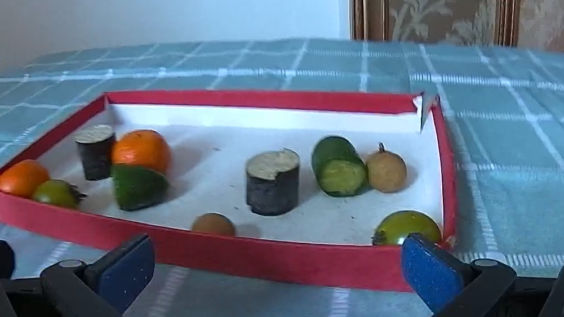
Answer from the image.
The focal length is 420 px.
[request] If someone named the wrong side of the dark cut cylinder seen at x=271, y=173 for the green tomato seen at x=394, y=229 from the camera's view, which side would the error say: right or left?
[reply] left
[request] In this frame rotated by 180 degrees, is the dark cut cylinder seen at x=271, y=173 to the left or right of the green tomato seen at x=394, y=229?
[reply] right
